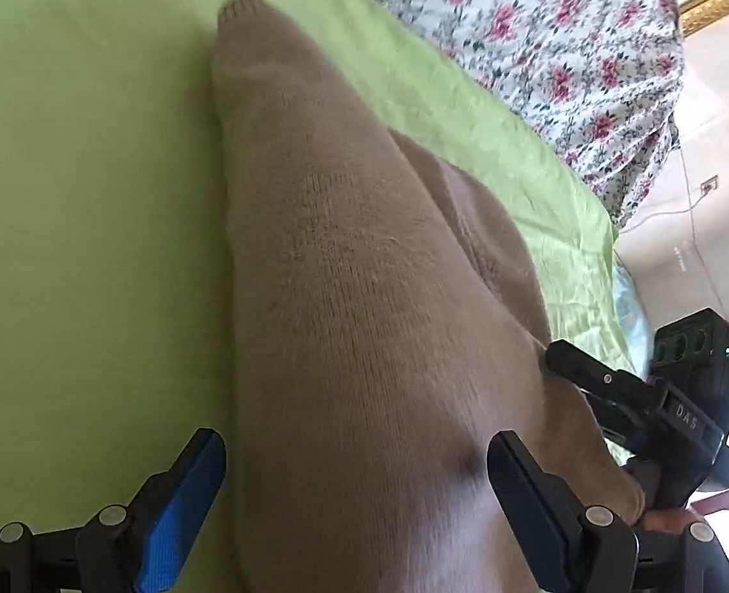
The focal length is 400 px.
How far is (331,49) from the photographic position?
266 mm

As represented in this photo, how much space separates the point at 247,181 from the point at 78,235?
0.218 ft

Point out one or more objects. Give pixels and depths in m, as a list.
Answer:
- folded beige knit garment (364, 359): 0.106 m
- green sheet (29, 204): 0.102 m

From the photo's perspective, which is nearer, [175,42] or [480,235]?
[175,42]

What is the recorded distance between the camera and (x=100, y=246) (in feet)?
0.39

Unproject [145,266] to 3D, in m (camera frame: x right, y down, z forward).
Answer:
(-0.080, -0.012, 0.129)

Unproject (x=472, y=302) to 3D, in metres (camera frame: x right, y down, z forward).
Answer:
(0.041, 0.002, 0.148)

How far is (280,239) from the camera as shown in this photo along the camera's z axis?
122mm

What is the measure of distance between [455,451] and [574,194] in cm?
59.2

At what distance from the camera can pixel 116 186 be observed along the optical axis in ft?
0.43

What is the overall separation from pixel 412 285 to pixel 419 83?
28.9cm

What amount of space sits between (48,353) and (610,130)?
74.7 centimetres

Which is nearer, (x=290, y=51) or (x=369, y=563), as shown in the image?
(x=369, y=563)

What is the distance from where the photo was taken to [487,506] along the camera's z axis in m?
0.11

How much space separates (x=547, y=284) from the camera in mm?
406

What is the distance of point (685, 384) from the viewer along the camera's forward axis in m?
0.21

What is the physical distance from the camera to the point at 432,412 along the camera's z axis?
106mm

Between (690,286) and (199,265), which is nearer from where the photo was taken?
(199,265)
